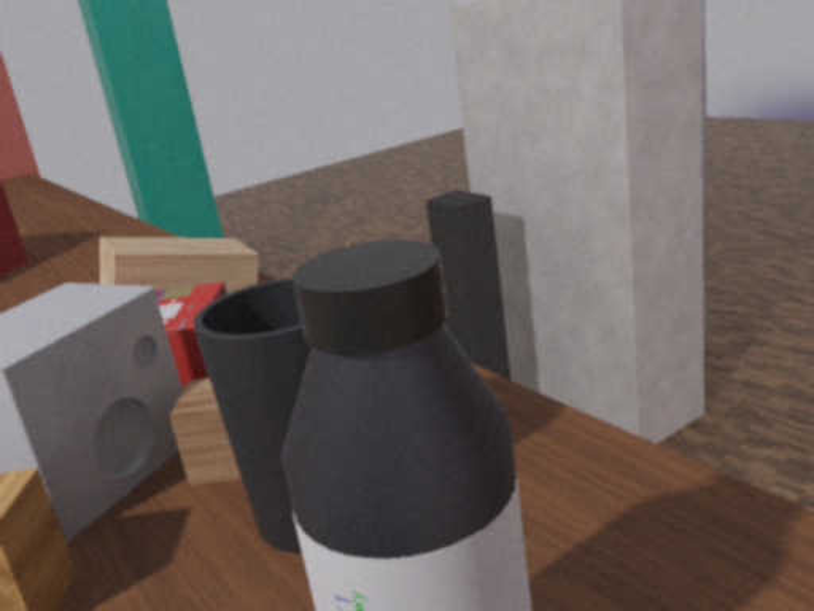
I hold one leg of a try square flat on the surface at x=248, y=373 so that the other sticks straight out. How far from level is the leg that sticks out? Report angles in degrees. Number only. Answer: 2
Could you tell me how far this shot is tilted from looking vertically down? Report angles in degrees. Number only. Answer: 69
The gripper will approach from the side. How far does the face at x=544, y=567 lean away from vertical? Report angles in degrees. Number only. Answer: 90
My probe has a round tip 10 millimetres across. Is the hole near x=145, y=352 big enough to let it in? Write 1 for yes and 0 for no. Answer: 1
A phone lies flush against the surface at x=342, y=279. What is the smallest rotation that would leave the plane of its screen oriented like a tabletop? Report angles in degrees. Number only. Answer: 0
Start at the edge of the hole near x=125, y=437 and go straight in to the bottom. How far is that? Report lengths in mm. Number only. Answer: 6
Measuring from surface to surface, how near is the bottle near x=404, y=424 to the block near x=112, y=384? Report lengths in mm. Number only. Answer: 152
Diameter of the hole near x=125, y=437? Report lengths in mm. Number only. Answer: 34
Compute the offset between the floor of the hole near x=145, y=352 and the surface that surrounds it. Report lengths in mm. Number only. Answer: 5
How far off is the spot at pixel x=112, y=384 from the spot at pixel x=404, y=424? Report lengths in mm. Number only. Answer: 213
